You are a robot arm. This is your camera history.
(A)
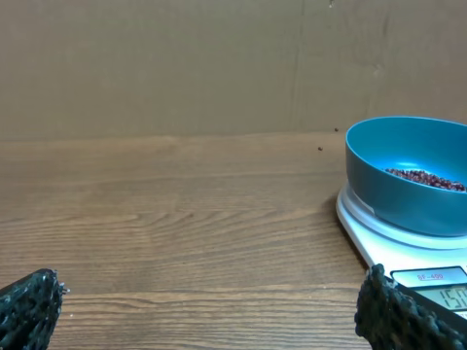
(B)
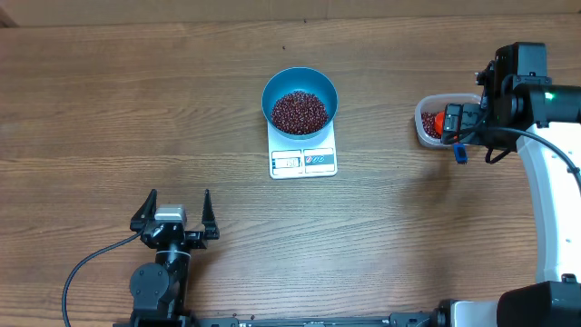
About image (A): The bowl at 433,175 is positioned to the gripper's right.
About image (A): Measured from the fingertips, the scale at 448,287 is 27 cm away.
